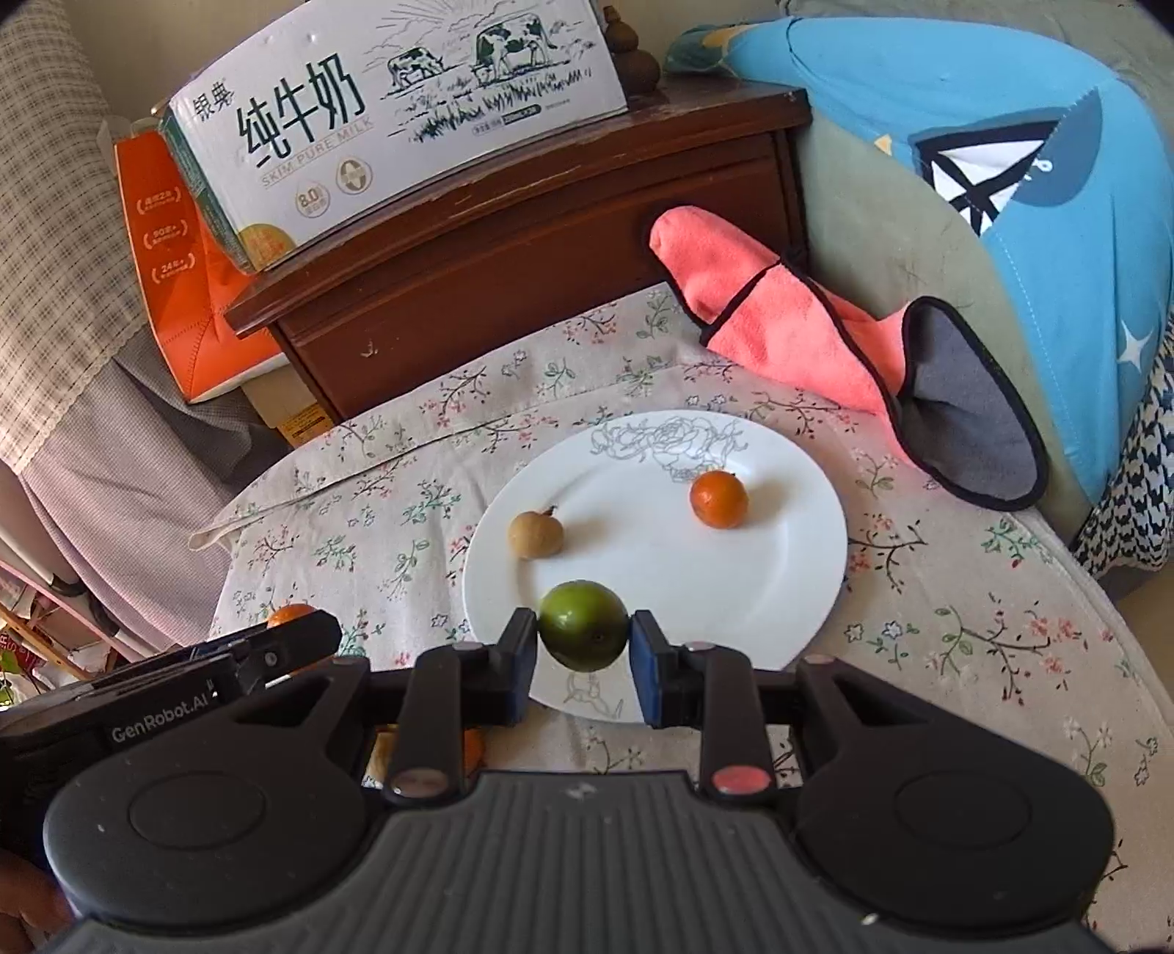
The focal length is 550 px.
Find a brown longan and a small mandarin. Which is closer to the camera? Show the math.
Brown longan: pixel (536, 535), depth ≈ 29.5 cm
Small mandarin: pixel (718, 499), depth ≈ 26.8 cm
Comparison: 26.8 < 29.5
Closer to the camera: small mandarin
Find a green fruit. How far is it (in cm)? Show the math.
Pixel: (583, 624)
Opposite edges: (583, 580), (583, 672)
Size in the image = 672 - 580 = 92 px
Actual size ≈ 2.4 cm
Distance from the camera = focal length × actual size / size in the image = 550 × 2.4 / 92 = 14.3 cm
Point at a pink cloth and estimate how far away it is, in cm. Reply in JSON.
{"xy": [770, 330], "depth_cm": 37.0}
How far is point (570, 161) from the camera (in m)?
0.33
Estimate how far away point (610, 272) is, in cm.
41.2
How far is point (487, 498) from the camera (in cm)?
36.1
